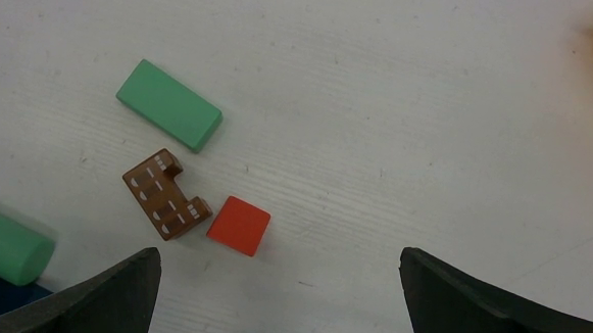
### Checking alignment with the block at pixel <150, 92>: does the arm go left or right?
Left

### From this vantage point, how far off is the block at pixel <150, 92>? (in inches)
Approximately 9.2 inches

